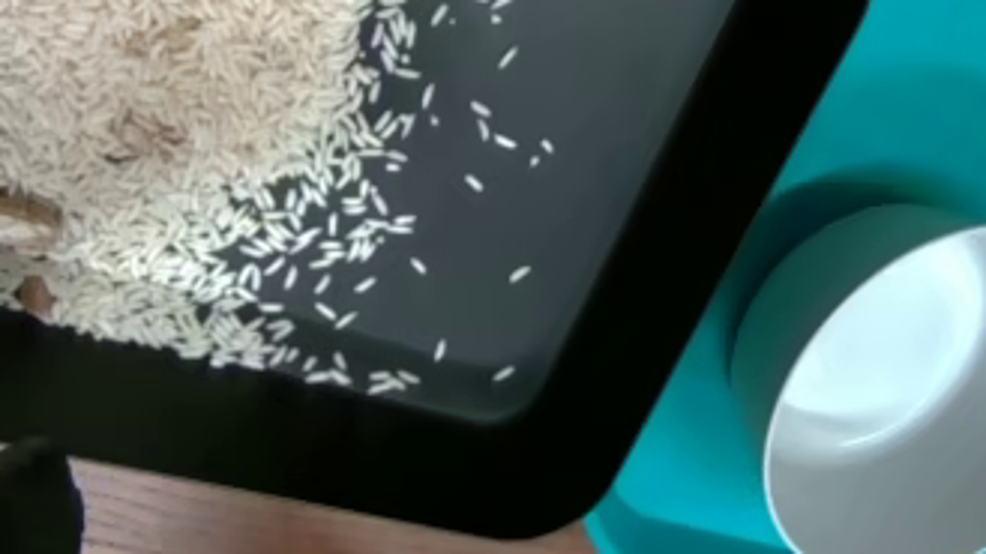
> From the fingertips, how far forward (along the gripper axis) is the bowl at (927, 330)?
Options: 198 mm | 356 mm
198 mm
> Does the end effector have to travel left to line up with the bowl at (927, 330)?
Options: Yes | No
No
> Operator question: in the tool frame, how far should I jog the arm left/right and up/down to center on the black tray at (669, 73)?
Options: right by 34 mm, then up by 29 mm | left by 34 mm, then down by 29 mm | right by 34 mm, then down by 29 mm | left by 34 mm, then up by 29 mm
right by 34 mm, then down by 29 mm
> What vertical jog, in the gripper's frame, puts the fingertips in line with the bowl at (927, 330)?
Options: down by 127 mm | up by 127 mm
down by 127 mm
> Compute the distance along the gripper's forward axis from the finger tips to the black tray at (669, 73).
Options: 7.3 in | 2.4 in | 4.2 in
7.3 in
